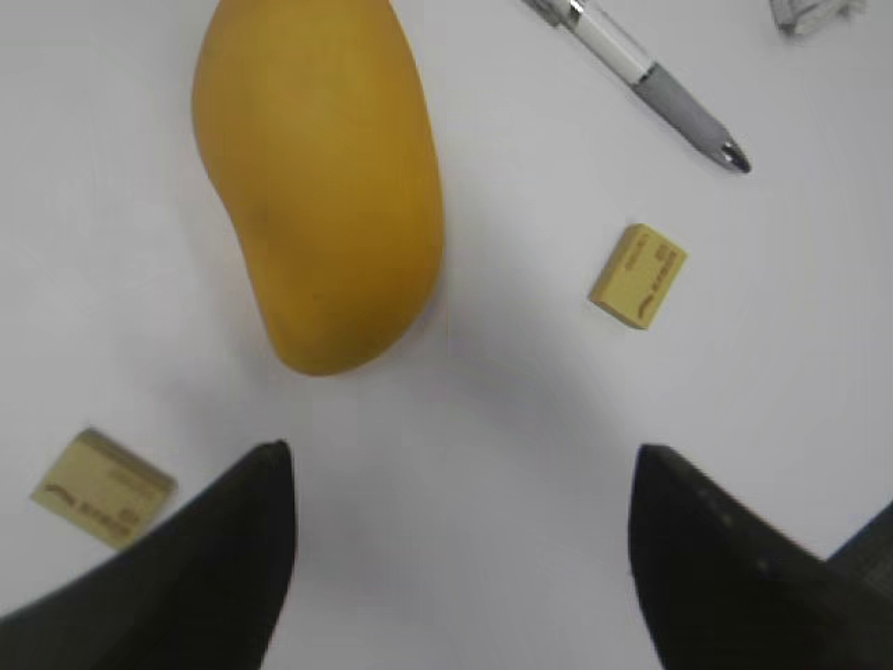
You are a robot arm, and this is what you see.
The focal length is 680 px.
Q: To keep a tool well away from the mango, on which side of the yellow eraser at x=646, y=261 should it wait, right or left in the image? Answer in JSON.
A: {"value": "right"}
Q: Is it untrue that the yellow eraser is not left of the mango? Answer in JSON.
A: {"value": "no"}
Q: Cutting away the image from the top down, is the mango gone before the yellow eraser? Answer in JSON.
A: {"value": "yes"}
